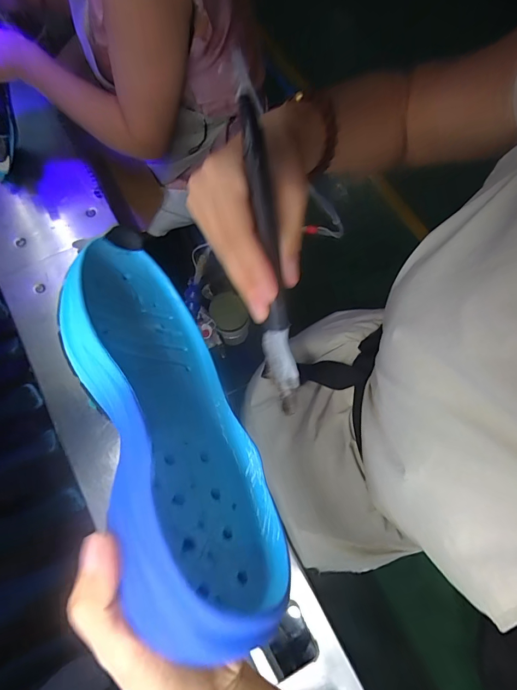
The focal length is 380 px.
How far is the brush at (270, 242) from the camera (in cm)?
22.2
